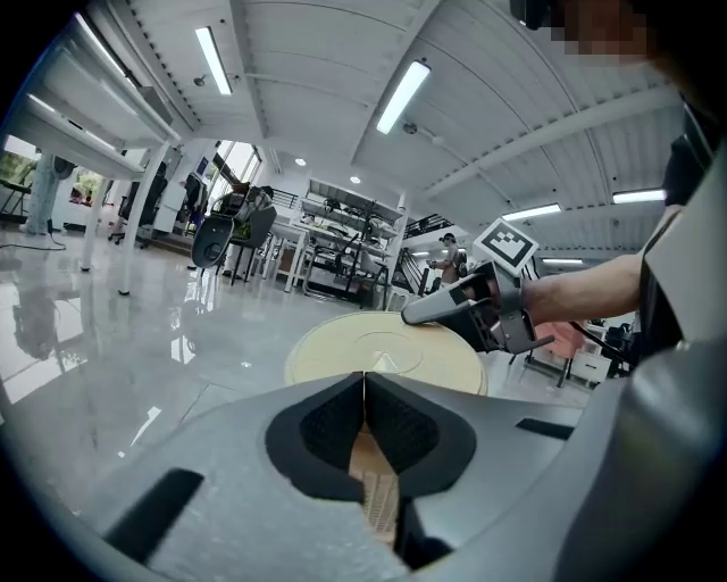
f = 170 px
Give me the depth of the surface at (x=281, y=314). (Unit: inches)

I'd say 42.8 in.

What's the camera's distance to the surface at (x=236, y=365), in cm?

The camera is 43.0 cm from the surface at (x=236, y=365).

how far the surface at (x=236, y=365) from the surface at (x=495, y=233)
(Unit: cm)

About 67.6 cm.

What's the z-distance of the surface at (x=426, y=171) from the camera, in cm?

Its depth is about 301.6 cm.

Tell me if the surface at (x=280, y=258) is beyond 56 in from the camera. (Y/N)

Y

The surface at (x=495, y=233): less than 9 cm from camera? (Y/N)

N

